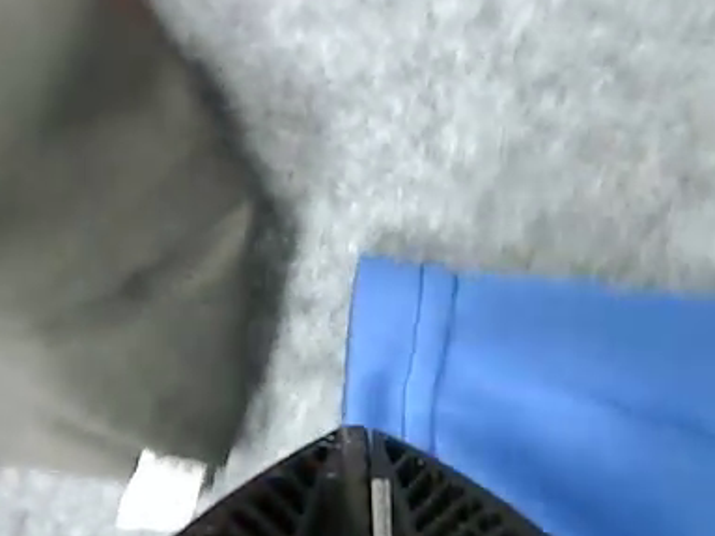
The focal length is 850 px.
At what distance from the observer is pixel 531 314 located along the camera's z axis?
155mm

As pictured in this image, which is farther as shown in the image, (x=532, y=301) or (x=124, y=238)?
(x=532, y=301)

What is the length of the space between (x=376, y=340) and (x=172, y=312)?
0.130 feet

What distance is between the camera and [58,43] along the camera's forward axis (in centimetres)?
11.7

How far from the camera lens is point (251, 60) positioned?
0.147 metres

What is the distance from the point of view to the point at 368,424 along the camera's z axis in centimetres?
16.1

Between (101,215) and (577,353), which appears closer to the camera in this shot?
(101,215)

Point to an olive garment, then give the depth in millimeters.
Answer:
(32,211), 118 millimeters

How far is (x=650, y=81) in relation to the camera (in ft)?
0.475

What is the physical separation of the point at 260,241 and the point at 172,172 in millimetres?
33

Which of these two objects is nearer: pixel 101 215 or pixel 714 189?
pixel 101 215

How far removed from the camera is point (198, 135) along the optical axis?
13.3 cm

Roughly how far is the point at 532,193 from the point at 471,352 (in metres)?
0.031

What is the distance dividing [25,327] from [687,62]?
114mm

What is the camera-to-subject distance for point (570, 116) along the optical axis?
14.8 cm

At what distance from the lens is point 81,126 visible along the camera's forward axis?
0.121 m

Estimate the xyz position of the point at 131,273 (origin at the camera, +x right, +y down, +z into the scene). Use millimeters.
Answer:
(-34, 1, 130)

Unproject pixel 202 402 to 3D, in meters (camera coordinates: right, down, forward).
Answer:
(-0.027, 0.023, 0.148)
